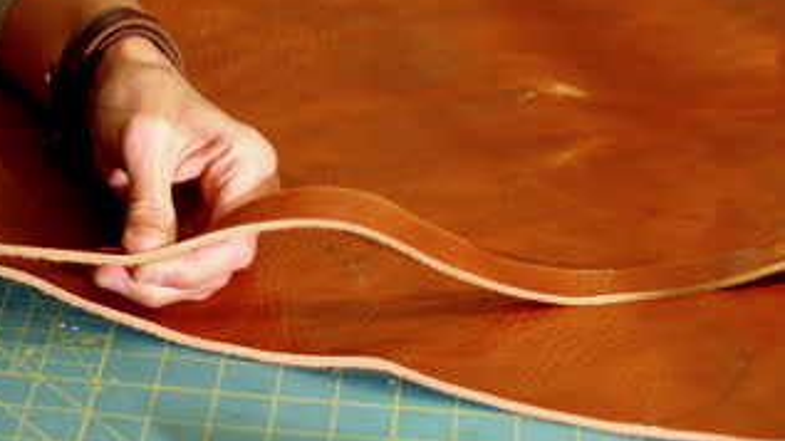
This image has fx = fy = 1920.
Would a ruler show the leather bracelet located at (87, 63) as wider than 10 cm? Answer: no
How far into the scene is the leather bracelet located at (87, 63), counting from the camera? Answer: 807 mm
